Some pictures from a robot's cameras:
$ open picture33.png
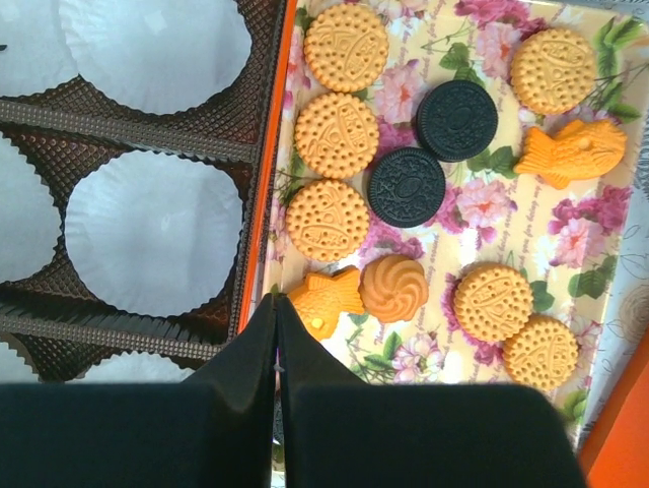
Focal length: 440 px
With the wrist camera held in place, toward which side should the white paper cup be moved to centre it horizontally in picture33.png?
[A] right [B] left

A

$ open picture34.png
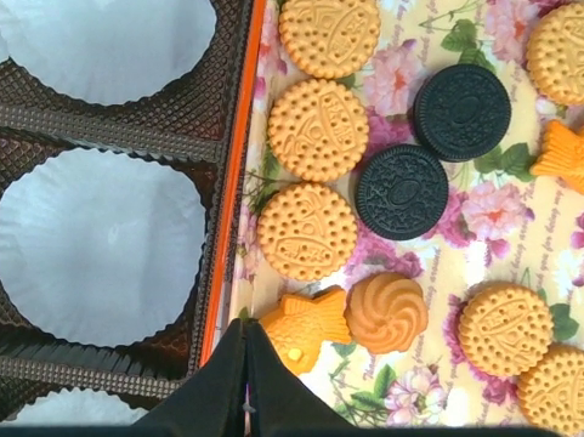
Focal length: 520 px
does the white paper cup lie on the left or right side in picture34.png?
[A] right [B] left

B

